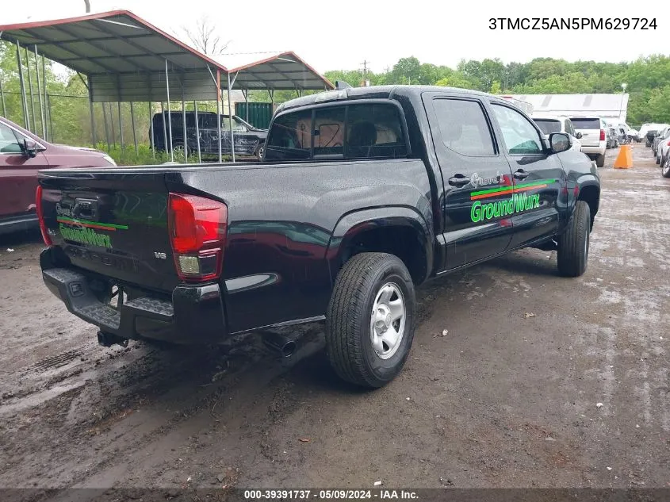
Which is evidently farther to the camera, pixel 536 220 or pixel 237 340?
pixel 536 220

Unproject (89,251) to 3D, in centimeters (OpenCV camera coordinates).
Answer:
(-145, 0, 324)

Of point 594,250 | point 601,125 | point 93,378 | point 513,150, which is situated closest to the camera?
point 93,378

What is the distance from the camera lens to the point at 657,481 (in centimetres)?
253

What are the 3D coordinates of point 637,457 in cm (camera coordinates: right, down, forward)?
(150, 103, 271)

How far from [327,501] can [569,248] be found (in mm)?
4272

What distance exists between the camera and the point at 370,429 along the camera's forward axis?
298 centimetres

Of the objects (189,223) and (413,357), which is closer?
(189,223)

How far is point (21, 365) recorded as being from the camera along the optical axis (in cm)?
380

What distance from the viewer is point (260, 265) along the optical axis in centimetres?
278

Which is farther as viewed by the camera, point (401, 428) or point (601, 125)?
point (601, 125)

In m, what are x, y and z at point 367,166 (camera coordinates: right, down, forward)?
(0.20, -0.52, 3.33)

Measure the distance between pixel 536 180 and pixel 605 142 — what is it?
1740 centimetres

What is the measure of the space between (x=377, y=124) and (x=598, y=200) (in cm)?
356

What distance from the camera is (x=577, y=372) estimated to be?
12.1 ft

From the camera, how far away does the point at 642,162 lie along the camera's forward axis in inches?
935

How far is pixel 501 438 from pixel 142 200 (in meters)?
2.23

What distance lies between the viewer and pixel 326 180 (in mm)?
3053

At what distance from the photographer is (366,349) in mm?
3166

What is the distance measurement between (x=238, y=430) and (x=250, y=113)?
23444 millimetres

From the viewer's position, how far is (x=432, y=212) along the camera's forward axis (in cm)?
379

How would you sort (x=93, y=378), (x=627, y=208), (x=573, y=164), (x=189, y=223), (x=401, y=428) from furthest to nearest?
(x=627, y=208), (x=573, y=164), (x=93, y=378), (x=401, y=428), (x=189, y=223)

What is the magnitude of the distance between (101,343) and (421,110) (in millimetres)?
2652
